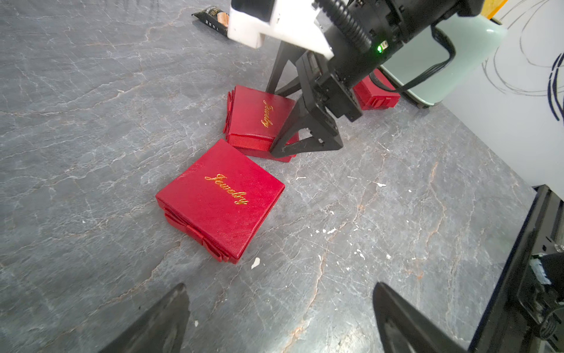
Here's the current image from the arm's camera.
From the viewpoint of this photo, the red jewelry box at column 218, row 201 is 6.9 inches away.
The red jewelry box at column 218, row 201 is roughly 3.2 inches across.
